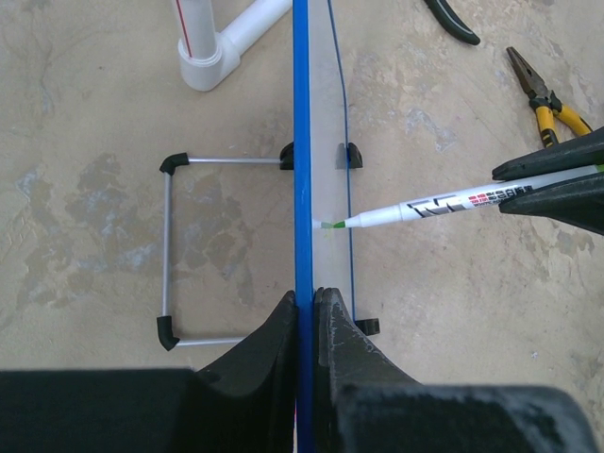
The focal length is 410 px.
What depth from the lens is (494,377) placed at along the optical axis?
354 millimetres

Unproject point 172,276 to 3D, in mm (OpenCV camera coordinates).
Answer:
(-103, 39, 332)

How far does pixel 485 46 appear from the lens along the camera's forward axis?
17.18 inches

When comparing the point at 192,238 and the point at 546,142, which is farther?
the point at 546,142

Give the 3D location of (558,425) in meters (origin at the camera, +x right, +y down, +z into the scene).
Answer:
(0.021, 0.016, 0.031)

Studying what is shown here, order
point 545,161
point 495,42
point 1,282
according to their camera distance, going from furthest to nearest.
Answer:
point 495,42 → point 1,282 → point 545,161

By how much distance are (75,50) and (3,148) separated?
0.333ft

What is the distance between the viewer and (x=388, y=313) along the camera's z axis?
1.156 feet

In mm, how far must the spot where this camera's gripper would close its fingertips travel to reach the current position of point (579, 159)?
133

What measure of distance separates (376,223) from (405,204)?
0.058ft

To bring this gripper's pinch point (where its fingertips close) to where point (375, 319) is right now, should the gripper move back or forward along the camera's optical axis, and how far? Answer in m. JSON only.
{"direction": "forward", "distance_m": 0.197}

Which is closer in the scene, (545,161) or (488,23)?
(545,161)

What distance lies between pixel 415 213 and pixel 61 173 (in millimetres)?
286

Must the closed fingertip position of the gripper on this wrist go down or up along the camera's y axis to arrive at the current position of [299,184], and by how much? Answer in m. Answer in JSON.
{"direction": "up", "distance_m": 0.040}

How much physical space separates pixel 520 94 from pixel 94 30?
428 mm

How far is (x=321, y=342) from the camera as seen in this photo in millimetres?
99

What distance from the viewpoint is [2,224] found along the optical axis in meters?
0.322

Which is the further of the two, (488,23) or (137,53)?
(488,23)

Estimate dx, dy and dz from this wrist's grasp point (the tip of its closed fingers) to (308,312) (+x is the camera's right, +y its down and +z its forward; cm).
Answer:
(-0.3, 0.1, -2.2)

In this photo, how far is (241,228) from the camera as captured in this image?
1.144 feet

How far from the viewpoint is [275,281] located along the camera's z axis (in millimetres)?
343

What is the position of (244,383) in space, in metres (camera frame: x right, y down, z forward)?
(-0.010, 0.028, 0.072)

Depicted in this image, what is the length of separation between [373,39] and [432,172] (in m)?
0.152

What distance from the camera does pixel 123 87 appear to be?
0.361m

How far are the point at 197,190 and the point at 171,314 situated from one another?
0.104m

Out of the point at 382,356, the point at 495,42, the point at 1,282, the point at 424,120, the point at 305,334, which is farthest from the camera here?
the point at 495,42

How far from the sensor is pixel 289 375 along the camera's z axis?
0.257 feet
